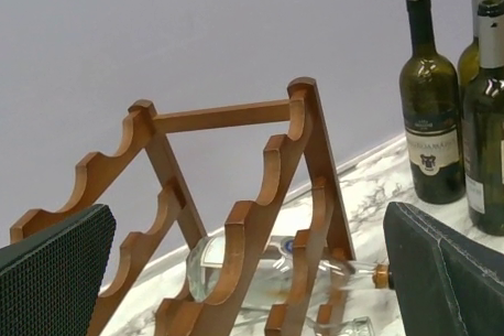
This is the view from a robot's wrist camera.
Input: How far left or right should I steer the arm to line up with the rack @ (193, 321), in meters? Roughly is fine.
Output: left 0.04 meters
